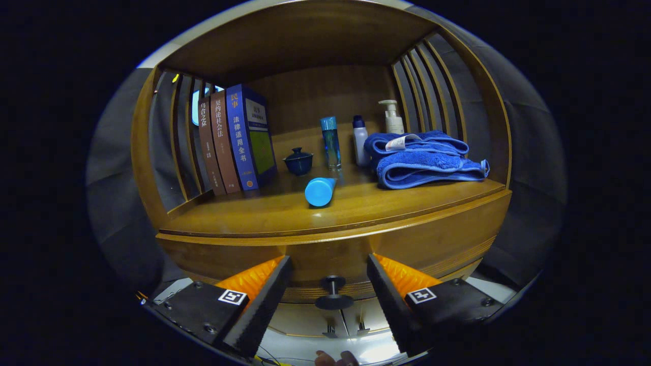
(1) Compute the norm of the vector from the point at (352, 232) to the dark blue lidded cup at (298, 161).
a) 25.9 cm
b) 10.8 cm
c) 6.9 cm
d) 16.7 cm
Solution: a
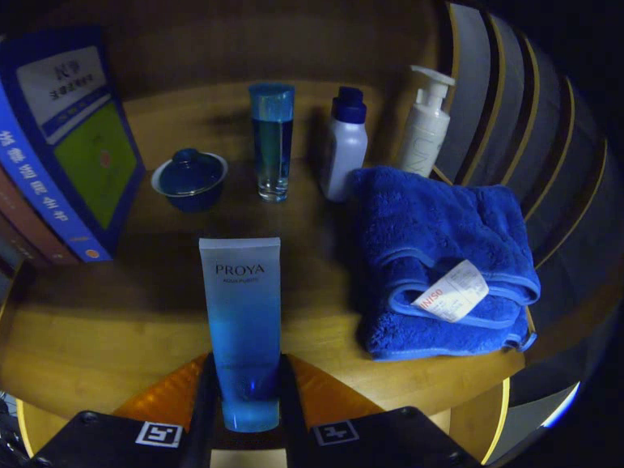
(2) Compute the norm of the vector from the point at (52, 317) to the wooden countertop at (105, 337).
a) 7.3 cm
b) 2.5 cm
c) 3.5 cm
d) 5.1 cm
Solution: a
